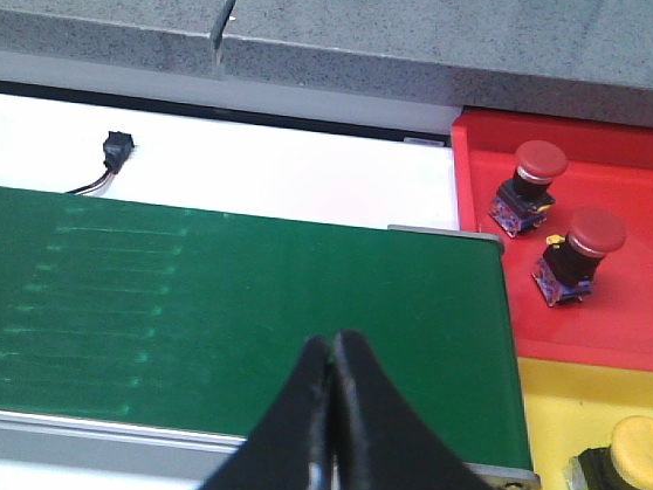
Prompt: I need to know: is the yellow-capped button at pixel <643, 457> nearer the camera than the small black connector at pixel <112, 146> is? Yes or no?
Response: yes

Prompt: Depth estimate for the point at <427, 439>, please. Use centimetres.
Response: 7.7 cm

Prompt: Can you tell if the point at <621, 330> is closer to the camera than the point at <349, 282>? Yes or no?
Response: no

Prompt: what depth is the yellow tray at pixel <566, 411> at
Use centimetres.
Response: 38.3 cm

Prompt: Give an estimate of the distance between the yellow-capped button at pixel <643, 457> and the small black connector at pixel <112, 146>. Use centimetres.
Response: 45.0 cm

Prompt: Identify whichever of the point at <265, 165> and the point at <522, 448> lies farther from the camera.
Response: the point at <265, 165>

